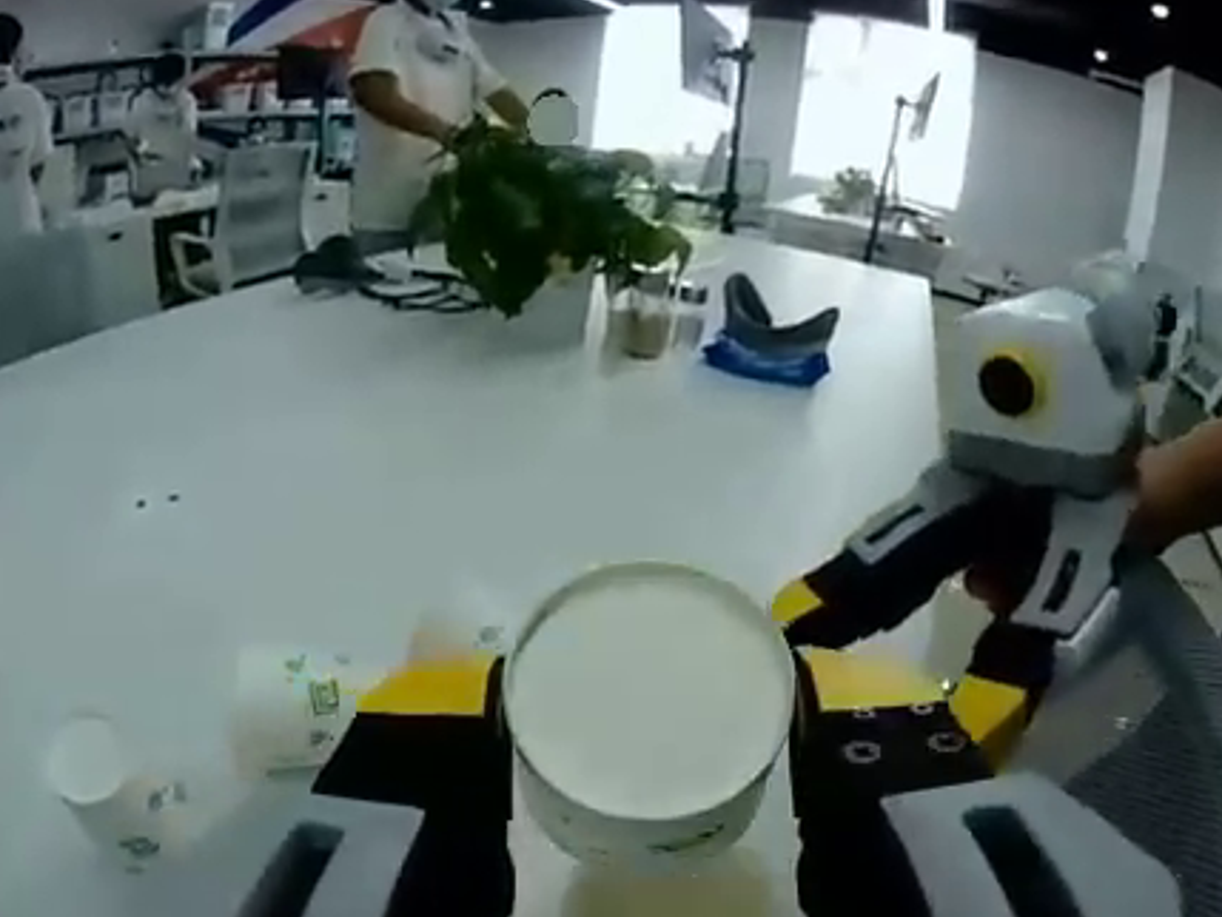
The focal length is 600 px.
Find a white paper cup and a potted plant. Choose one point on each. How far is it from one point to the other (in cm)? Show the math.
White paper cup: at (650, 676), depth ~ 9.3 cm
Potted plant: at (525, 212), depth ~ 71.9 cm
Difference in the image plane ~ 28.9 cm
Depth difference = 71.9 - 9.3 = 62.6 cm
Distance = sqrt(difference in the image plane**2 + depth difference**2) = sqrt(28.9**2 + 62.6**2) = 68.9 cm
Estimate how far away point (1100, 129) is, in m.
3.944
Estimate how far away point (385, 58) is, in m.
1.357
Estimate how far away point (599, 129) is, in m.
5.665
